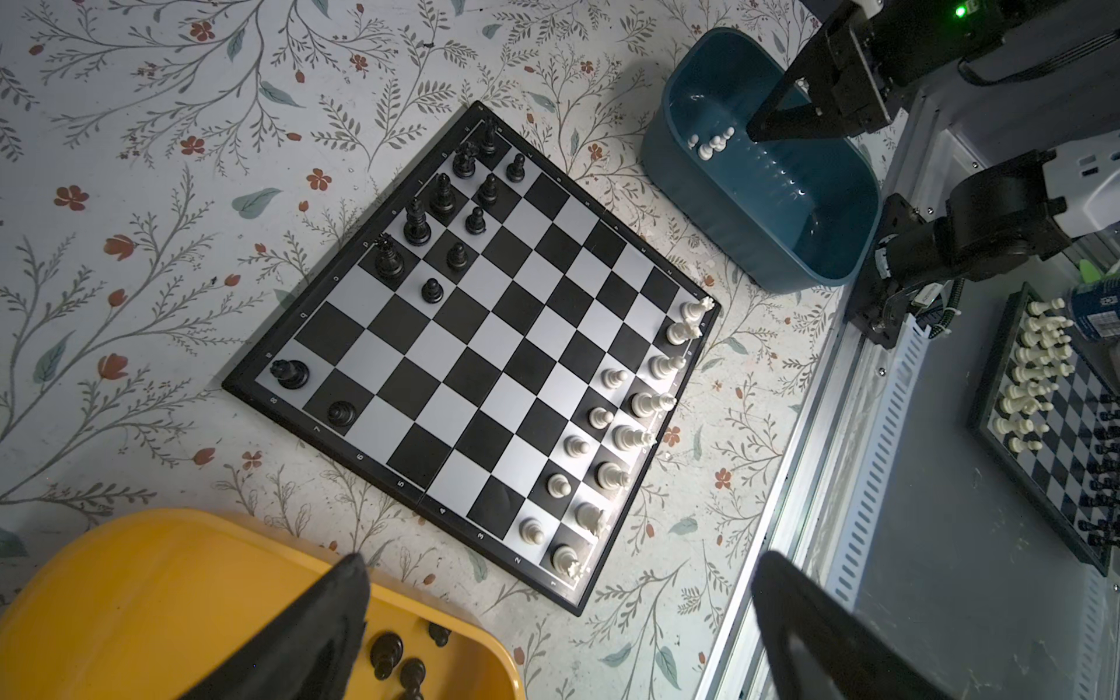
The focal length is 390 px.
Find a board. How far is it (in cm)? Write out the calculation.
Location: (468, 377)
Opposite edges: (400, 501), (594, 199)
Size in pixels = √((594 − 400)² + (501 − 199)²) = 359 px
True size ≈ 27.8 cm
Depth = focal length × true size ÷ size in pixels = 390 × 27.8 ÷ 359 = 30.2 cm
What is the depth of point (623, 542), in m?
0.326
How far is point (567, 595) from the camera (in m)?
0.290
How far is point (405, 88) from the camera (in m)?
0.338
